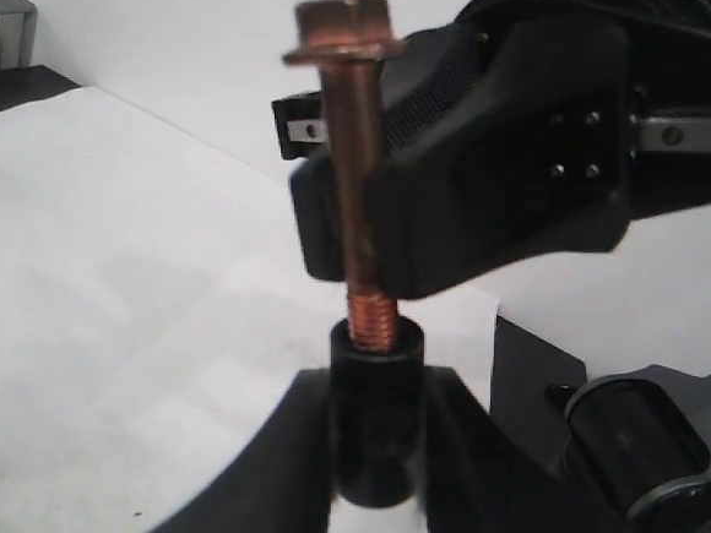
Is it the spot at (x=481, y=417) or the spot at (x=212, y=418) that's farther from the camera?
spot at (x=212, y=418)

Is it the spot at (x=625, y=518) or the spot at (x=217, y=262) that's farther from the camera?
spot at (x=217, y=262)

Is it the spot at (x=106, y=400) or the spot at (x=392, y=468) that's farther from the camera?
spot at (x=106, y=400)

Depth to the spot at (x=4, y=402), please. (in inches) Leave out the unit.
15.6

